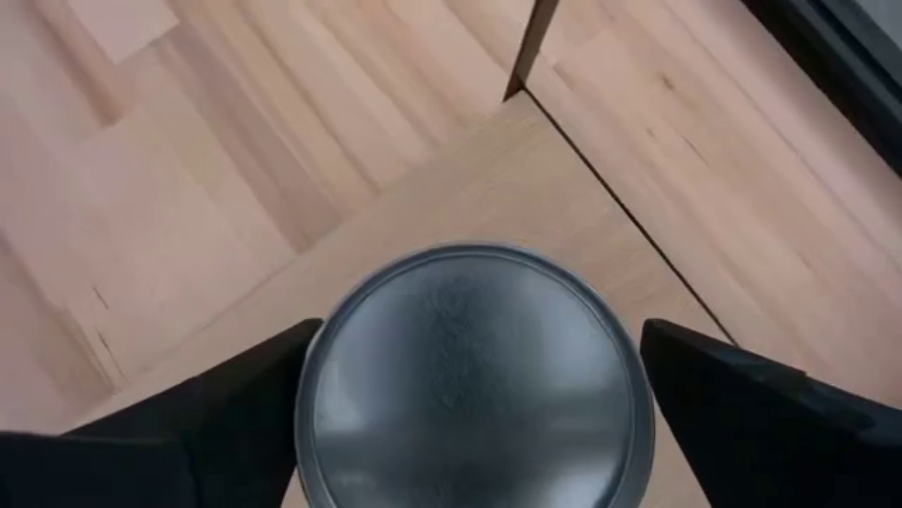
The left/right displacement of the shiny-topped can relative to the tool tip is 0.6 centimeters to the left.
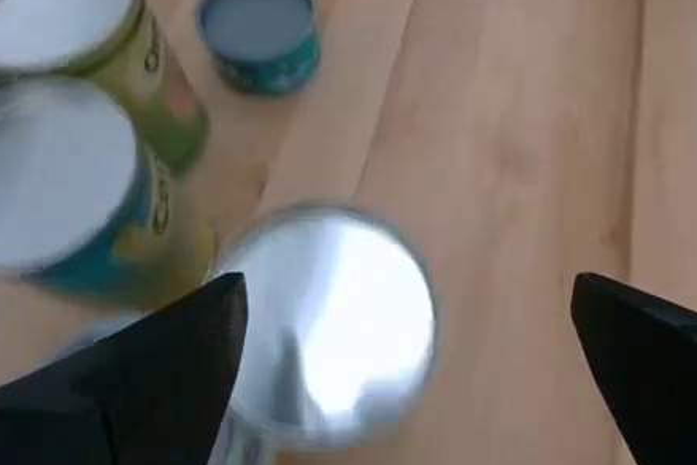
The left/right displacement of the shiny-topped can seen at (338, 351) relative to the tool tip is 1.9 centimeters to the left.
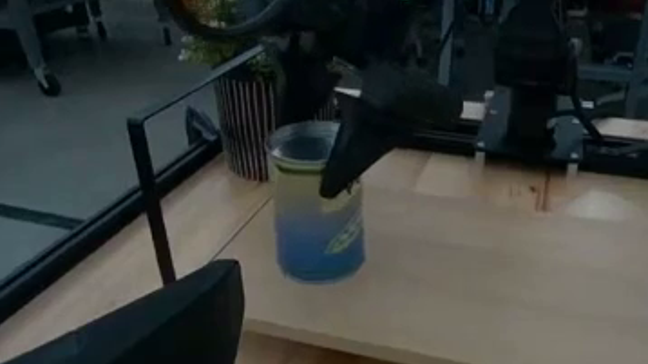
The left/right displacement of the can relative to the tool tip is 7.2 centimeters to the left.
